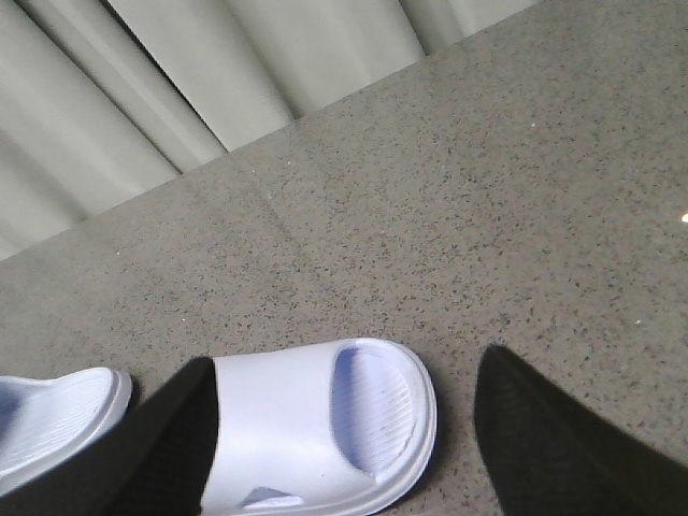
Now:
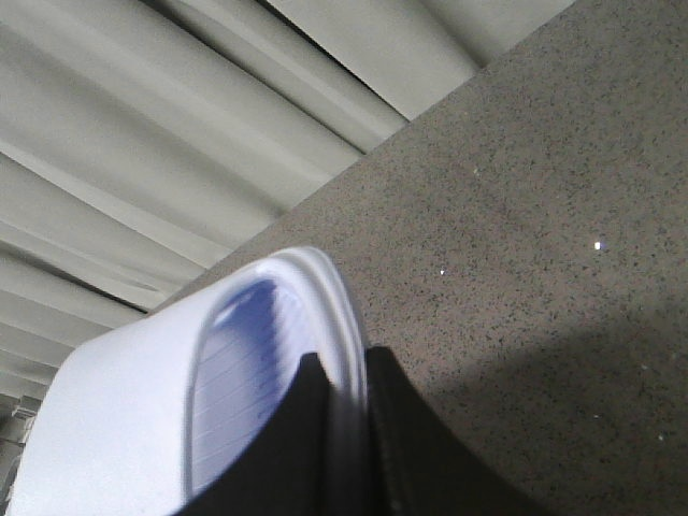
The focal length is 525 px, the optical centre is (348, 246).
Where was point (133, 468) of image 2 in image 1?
out of view
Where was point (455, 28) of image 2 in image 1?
[278, 80]
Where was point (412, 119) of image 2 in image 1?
[230, 150]
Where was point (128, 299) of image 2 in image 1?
out of view
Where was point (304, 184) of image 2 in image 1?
[116, 192]
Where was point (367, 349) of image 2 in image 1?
on the gripper
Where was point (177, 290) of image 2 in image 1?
out of view
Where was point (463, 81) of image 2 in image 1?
[280, 126]
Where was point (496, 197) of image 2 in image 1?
[278, 215]
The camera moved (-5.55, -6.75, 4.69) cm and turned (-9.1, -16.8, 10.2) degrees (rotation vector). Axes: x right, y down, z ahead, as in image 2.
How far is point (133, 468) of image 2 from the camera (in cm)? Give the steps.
Same point in image 1: out of view, so can't triangulate
Depth by eye ~ 13.7 cm
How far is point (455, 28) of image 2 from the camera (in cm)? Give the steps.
Same point in image 1: (278, 80)
Lens distortion: small
With the camera's turn undone = (278, 80) rotated by (9.1, 16.8, -10.2) degrees = (395, -14)
Shift in x = 395 - 455 = -60 px
Pixels from centre = 395 - 348 = 47 px
Depth = (focal length * move right - pixels from centre * move ahead) / shift = (525 * (-5.55) - 47 * 4.69) / (-60) = (-2913.75 - 220.43) / (-60) = -3134.18 / (-60) = 52.2 cm
